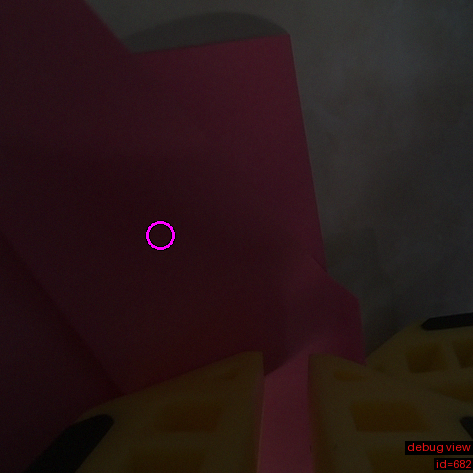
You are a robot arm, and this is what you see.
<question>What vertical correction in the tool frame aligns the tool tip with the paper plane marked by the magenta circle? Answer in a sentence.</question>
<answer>Nudge it 0.038 m up.</answer>
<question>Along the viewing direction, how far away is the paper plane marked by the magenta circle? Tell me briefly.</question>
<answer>Approximately 0.070 m.</answer>
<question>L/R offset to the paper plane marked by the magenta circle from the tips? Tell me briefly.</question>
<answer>0.021 m to the left, approximately.</answer>
